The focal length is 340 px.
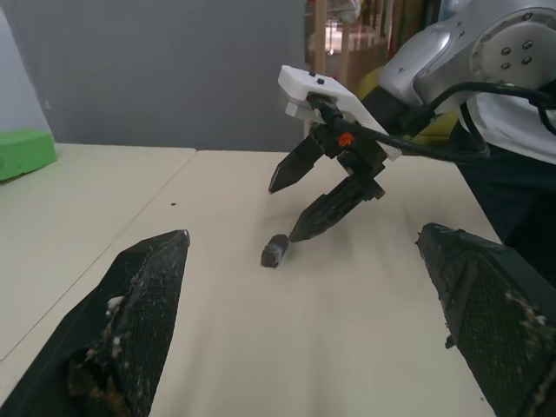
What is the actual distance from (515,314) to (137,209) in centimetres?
42.6

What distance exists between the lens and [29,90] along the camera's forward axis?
687 mm

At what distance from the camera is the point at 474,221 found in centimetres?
39.0

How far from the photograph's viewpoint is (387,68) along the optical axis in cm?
27.4

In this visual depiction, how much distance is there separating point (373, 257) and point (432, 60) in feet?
0.575

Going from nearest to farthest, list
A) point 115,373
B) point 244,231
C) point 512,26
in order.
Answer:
1. point 115,373
2. point 512,26
3. point 244,231

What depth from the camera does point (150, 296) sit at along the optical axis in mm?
73

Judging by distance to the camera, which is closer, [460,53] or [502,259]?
[502,259]

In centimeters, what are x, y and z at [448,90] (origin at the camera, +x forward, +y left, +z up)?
(24.9, -12.5, 8.8)

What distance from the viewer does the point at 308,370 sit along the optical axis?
0.761ft

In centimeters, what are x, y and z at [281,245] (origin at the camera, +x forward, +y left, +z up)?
(31.9, -0.2, -3.3)

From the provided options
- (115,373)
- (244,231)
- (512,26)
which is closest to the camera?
(115,373)

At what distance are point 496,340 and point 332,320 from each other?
0.681 ft

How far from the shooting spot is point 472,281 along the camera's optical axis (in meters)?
0.076

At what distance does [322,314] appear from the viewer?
27.1 centimetres

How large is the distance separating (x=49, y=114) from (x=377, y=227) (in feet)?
2.387

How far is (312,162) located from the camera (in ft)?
1.051

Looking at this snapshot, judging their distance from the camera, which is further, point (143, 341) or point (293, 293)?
point (293, 293)

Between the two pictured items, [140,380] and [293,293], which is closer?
[140,380]

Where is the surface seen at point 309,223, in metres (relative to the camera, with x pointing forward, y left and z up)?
(0.286, -0.026, -0.011)

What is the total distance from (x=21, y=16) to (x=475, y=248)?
0.842 m

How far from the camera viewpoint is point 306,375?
0.749 feet

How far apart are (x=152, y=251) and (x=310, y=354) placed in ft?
0.641
